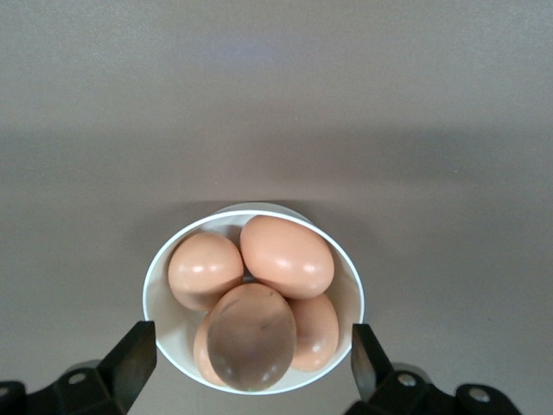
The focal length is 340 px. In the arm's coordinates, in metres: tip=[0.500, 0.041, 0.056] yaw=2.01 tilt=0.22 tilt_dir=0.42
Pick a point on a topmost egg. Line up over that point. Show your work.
Topmost egg: pixel (250, 335)
Spot straight below the gripper: (256, 330)
Gap right in the picture ≈ -0.001 m
Gap up in the picture ≈ 0.012 m
Picture right, in the arm's axes = (cos(yaw), sin(yaw)) = (cos(2.01), sin(2.01)) = (-0.425, 0.905)
Picture up, in the arm's axes = (-sin(yaw), cos(yaw)) = (-0.905, -0.425)
Move = gap right × picture right + gap up × picture up = -0.001 × (-0.425, 0.905) + 0.012 × (-0.905, -0.425) = (-0.010, -0.006) m
Target = tip + move = (0.500, 0.041) + (-0.010, -0.006) = (0.490, 0.035) m
Length of the move = √((-0.010)² + (-0.006)²) = 0.012 m
Lined up before the move (within 0.02 m)? 0.012 < 0.02, so yes
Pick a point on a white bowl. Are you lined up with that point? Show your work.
White bowl: pixel (173, 320)
Spot straight below the gripper: (256, 330)
Gap right in the picture ≈ -0.052 m
Gap up in the picture ≈ -0.016 m (measured parallel to the ground, though from here the point appears above the landing spot)
Picture right, in the arm's axes = (cos(yaw), sin(yaw)) = (cos(2.01), sin(2.01)) = (-0.425, 0.905)
Picture up, in the arm's axes = (-sin(yaw), cos(yaw)) = (-0.905, -0.425)
Move = gap right × picture right + gap up × picture up = -0.052 × (-0.425, 0.905) + (-0.016) × (-0.905, -0.425) = (0.037, -0.040) m
Target = tip + move = (0.500, 0.041) + (0.037, -0.040) = (0.537, 0.001) m
Length of the move = √(0.037² + (-0.040)²) = 0.054 m
Lined up (within 0.02 m)? 0.054 ≥ 0.02, so no
